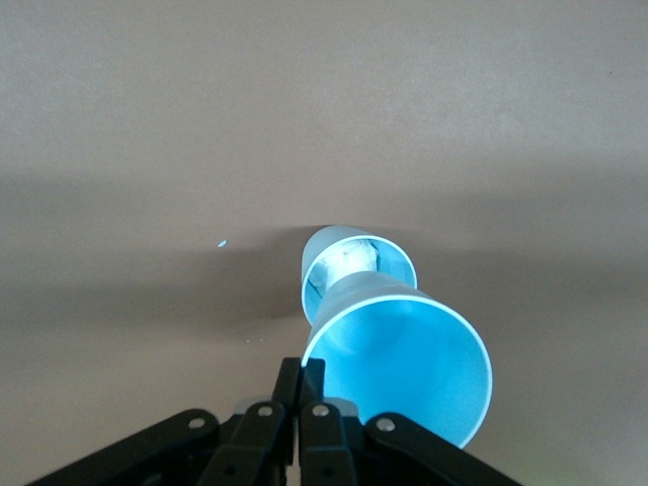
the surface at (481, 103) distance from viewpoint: 32 centimetres
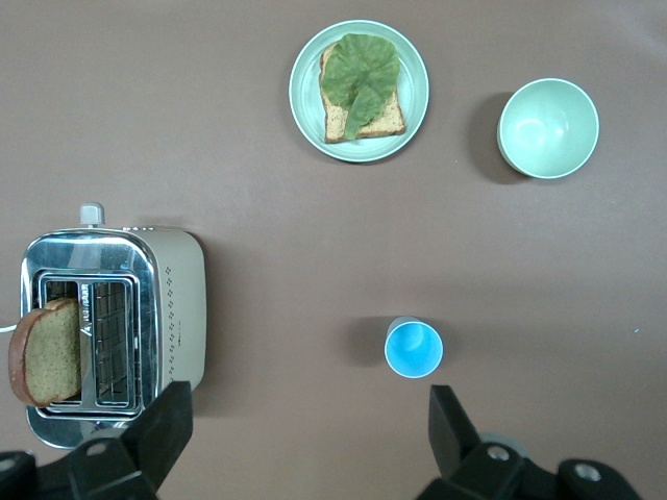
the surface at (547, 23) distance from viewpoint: 59 centimetres
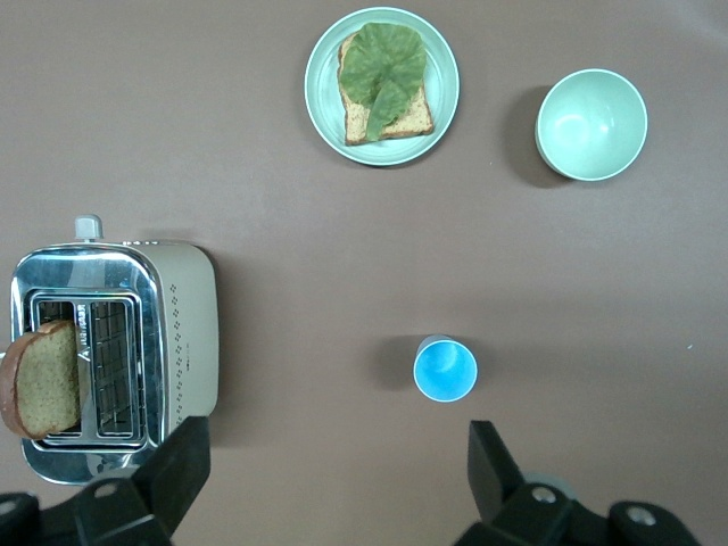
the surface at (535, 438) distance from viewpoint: 63 centimetres
